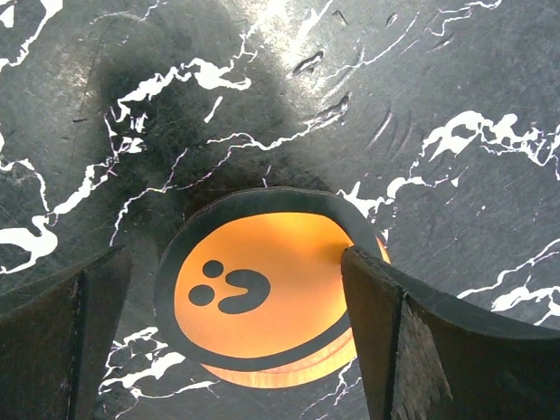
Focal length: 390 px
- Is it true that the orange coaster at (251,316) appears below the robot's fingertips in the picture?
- yes
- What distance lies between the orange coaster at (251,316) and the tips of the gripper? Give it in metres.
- 0.029 metres
